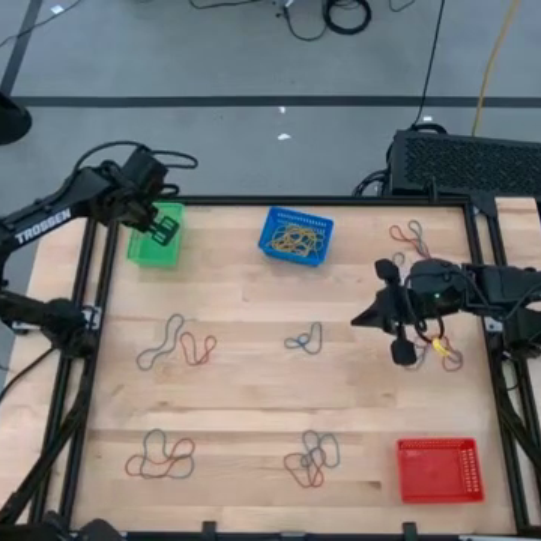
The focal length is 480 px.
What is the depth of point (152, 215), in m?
0.96
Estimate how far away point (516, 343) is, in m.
0.90
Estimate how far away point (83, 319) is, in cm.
93.2
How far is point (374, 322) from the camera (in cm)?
85.0
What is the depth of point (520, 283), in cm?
73.6
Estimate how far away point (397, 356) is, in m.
0.80
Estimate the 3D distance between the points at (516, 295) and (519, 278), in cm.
2.8
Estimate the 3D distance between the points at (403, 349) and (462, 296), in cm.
13.1
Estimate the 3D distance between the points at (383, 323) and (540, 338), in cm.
30.6
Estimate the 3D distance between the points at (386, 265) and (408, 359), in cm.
16.9
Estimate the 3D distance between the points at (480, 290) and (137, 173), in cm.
60.6
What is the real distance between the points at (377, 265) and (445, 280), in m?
0.16
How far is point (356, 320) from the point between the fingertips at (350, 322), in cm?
1.7
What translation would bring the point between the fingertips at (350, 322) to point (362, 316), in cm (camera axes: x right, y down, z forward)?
1.9, -1.3, -2.0
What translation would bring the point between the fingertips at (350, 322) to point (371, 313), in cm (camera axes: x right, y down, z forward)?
3.5, -1.9, -2.5
